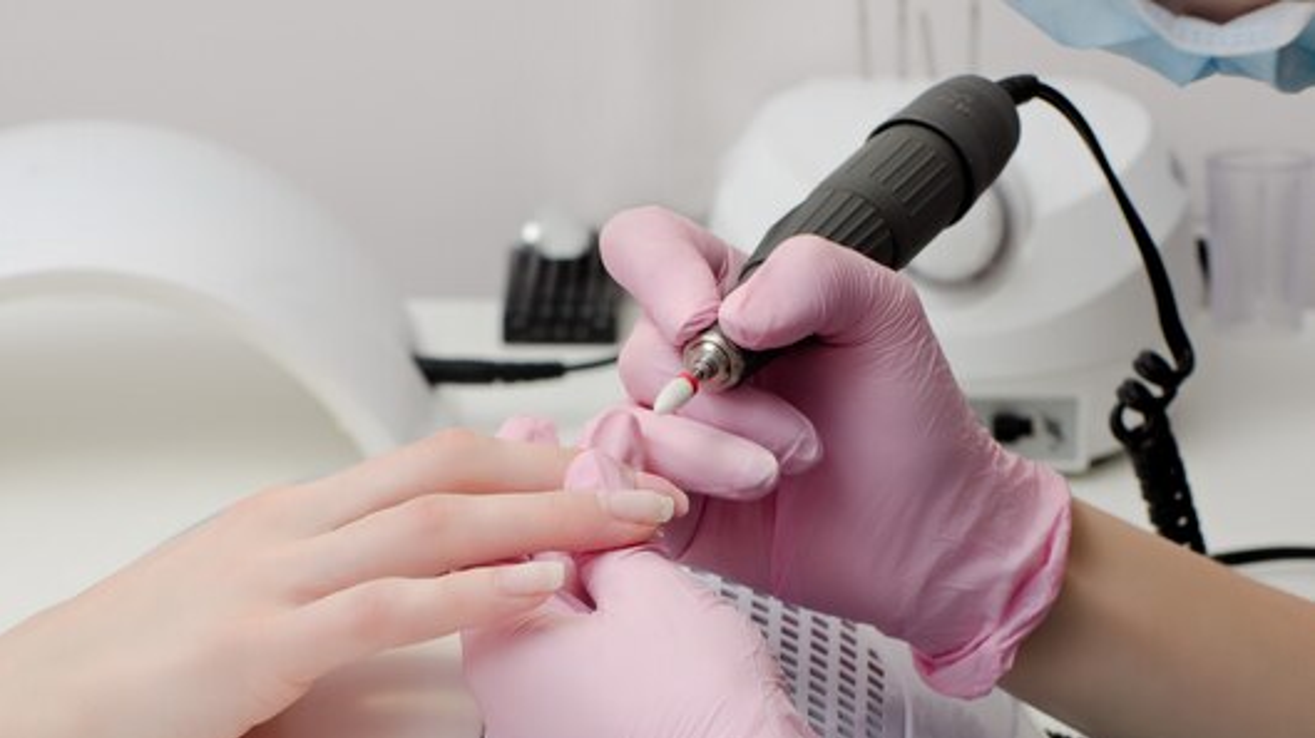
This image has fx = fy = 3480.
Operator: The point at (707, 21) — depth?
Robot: 158.2 cm
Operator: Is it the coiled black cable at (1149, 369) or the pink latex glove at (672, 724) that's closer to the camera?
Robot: The pink latex glove
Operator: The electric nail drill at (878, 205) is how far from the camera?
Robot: 97.0 cm
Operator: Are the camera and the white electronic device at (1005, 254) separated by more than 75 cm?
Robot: Yes
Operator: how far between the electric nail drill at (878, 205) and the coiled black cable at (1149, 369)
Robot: 25.1 cm
